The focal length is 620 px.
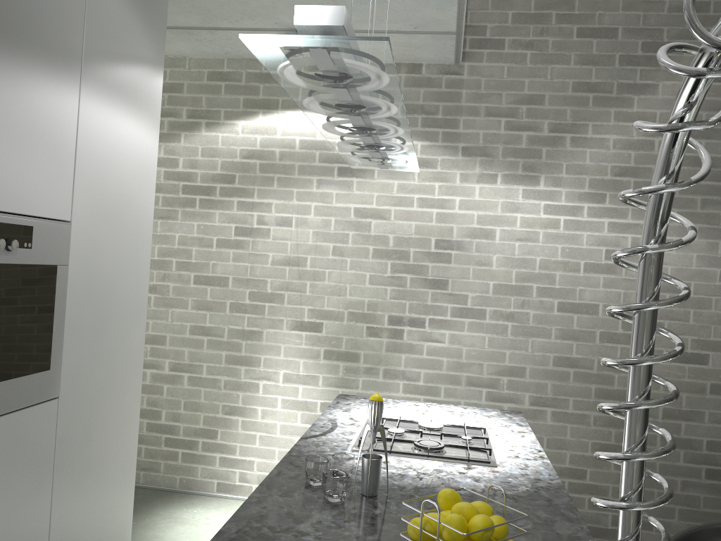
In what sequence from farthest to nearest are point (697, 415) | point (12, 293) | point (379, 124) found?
point (697, 415) → point (12, 293) → point (379, 124)

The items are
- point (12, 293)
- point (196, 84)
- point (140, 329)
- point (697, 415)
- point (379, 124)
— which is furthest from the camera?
point (196, 84)

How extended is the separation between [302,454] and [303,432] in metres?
2.15

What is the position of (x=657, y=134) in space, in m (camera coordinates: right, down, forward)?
(1.86, -0.85, 3.91)

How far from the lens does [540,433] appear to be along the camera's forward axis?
3.99 m

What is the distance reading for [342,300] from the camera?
4.16 m

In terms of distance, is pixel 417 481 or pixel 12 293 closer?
pixel 417 481

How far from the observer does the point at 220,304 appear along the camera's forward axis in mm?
4274

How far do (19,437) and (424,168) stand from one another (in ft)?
9.11

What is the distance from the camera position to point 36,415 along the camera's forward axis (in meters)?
2.35

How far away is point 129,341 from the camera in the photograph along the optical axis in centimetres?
302

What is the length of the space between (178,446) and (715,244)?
3741 mm

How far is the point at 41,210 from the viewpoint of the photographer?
2296mm

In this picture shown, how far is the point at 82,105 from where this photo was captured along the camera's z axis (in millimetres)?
2502

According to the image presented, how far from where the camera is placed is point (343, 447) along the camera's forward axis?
2.21 meters

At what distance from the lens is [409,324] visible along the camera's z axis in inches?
161

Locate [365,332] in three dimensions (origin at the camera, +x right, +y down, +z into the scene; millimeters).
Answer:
(35, 413, 4139)

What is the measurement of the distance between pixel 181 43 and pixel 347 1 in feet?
4.48

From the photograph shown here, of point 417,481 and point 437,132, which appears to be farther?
point 437,132

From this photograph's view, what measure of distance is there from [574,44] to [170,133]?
2749mm

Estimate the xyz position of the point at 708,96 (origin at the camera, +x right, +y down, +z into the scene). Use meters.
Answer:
(2.16, -1.08, 3.87)

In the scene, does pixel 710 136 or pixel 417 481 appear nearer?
pixel 417 481

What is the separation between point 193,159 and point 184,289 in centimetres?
90
